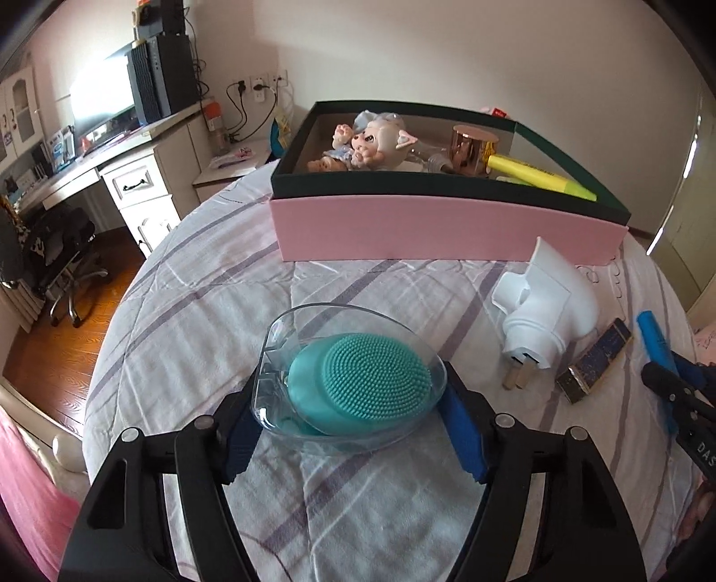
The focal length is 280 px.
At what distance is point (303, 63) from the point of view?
2.834ft

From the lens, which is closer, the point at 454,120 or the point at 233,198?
the point at 233,198

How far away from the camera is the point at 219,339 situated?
0.13 meters

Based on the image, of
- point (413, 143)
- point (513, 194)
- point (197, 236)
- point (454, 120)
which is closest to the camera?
point (513, 194)

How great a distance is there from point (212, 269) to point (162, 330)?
5.2cm

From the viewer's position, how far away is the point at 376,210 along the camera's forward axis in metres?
0.14

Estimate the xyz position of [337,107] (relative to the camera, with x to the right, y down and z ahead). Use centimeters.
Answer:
(-1.8, -22.9, 28.0)

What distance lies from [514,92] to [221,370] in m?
1.58

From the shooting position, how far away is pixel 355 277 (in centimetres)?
16.0

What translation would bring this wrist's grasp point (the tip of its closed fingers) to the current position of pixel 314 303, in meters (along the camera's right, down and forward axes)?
(-0.019, -0.030, 0.015)

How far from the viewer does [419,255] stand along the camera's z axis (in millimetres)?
169

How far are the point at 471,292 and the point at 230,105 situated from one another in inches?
52.77

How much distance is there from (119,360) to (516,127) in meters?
0.48

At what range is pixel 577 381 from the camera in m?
0.10

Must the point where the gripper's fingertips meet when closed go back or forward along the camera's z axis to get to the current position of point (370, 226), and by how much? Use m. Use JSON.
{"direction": "forward", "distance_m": 0.022}

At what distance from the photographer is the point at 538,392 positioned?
109mm

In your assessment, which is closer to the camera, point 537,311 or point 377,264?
point 537,311

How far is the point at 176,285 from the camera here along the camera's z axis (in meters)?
0.15

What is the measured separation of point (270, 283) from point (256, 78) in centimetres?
125.4

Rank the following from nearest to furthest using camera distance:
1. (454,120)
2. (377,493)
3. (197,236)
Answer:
(377,493) < (197,236) < (454,120)

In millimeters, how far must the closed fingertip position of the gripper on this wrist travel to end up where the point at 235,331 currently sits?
62

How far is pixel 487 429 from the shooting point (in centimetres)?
6.9

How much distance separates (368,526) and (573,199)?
21.2cm

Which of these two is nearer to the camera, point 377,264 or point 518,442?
point 518,442

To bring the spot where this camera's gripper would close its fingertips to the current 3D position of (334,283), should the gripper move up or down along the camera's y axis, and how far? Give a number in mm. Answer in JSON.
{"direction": "up", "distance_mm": 41}

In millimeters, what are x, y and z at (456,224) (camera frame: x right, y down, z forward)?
(62, -41, 150)

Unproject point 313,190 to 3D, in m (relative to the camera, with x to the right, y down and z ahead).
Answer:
(-0.020, -0.055, 0.137)
